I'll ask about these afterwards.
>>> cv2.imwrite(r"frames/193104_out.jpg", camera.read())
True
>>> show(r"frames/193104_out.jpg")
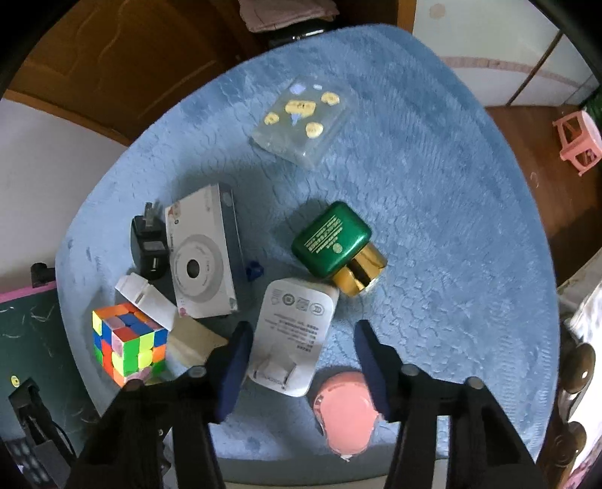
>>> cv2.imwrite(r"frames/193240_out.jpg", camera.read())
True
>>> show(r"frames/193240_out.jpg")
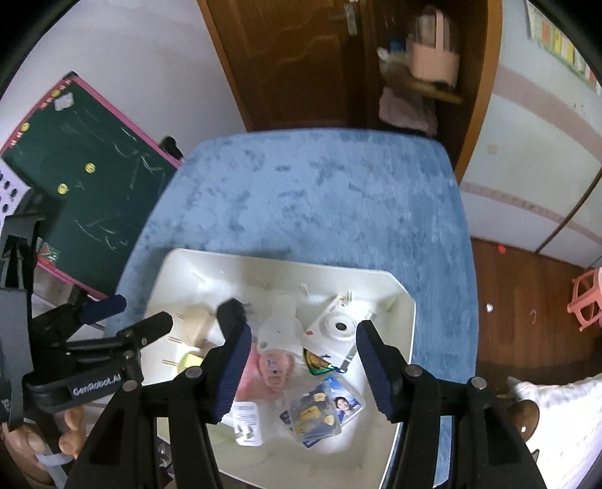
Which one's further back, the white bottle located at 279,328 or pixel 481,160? pixel 481,160
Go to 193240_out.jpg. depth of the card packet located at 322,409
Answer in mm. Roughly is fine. 190 mm
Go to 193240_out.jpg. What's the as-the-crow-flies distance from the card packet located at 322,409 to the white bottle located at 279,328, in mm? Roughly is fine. 106 mm
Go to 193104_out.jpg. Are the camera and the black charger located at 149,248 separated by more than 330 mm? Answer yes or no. no
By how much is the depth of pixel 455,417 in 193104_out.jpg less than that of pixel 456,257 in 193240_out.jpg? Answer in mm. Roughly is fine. 241 mm
